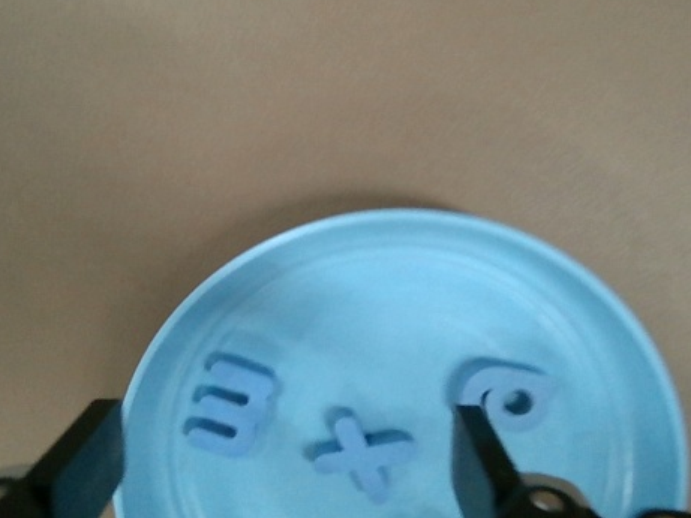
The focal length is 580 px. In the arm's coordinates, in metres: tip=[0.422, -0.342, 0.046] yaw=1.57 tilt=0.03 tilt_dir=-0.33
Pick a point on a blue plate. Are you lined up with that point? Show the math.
Blue plate: at (288, 401)
Where the gripper would land: (298, 367)
Offset right in the image ~ -0.004 m
Offset up in the image ~ -0.014 m
Image right, in the arm's axes = (cos(yaw), sin(yaw)) = (cos(1.57), sin(1.57)) = (0.001, 1.000)
Image up, in the arm's axes = (-sin(yaw), cos(yaw)) = (-1.000, 0.001)
Move = offset right * image right + offset up * image up = -0.004 * (0.001, 1.000) + (-0.014) * (-1.000, 0.001) = (0.014, -0.004) m
Goal = tip + move = (0.422, -0.342) + (0.014, -0.004) = (0.436, -0.346) m
Length of the move = sqrt(0.014**2 + (-0.004)**2) = 0.015 m
Lined up (within 0.02 m)? 0.015 < 0.02, so yes
